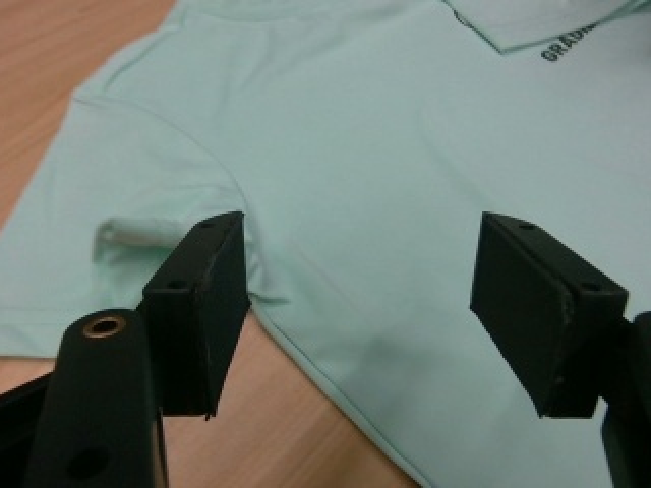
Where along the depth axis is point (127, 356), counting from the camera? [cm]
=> 6.5 cm
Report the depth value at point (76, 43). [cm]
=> 25.0 cm
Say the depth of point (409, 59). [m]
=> 0.236 m
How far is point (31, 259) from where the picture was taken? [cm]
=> 16.9 cm
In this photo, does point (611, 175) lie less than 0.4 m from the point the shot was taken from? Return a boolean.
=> true
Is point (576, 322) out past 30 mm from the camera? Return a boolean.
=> true
